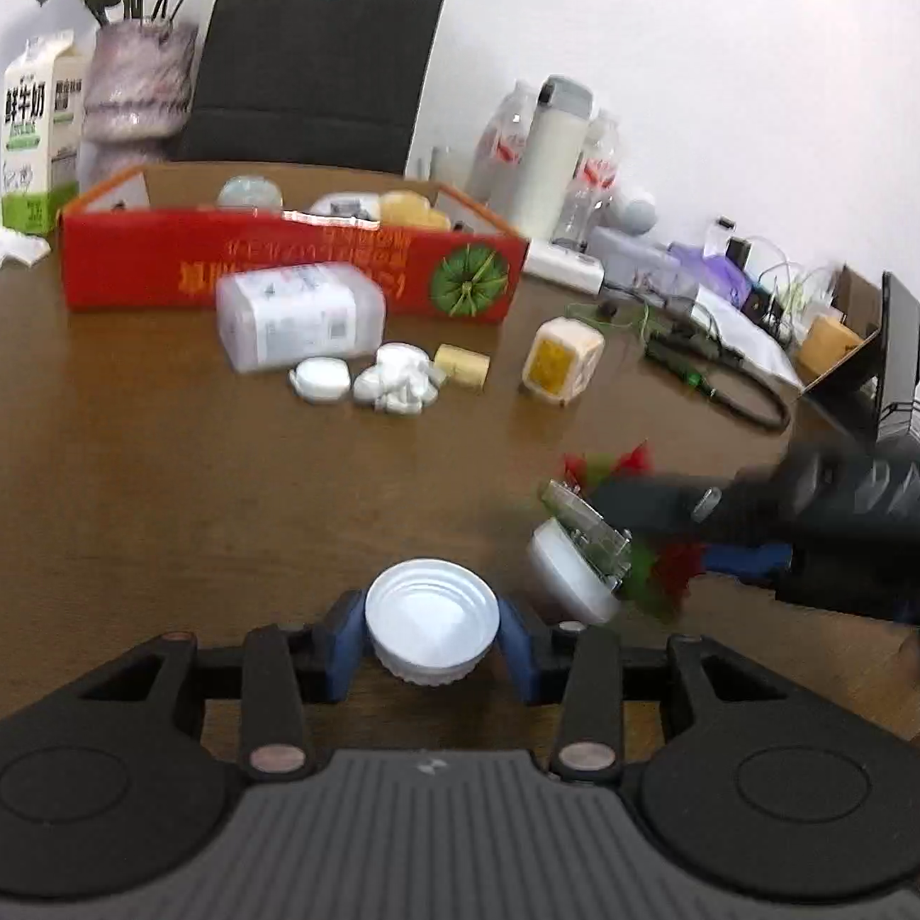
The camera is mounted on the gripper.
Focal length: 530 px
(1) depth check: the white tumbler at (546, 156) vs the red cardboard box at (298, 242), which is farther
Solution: Probably the white tumbler.
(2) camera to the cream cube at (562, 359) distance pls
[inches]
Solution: 11.8 inches from the camera.
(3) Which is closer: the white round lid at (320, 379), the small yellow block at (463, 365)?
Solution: The nearer one is the white round lid.
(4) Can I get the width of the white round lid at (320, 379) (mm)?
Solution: I'd say 31 millimetres.
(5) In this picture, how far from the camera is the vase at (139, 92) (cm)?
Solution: It's about 38.6 centimetres away.
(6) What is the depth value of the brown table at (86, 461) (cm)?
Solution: About 19.4 centimetres from the camera.
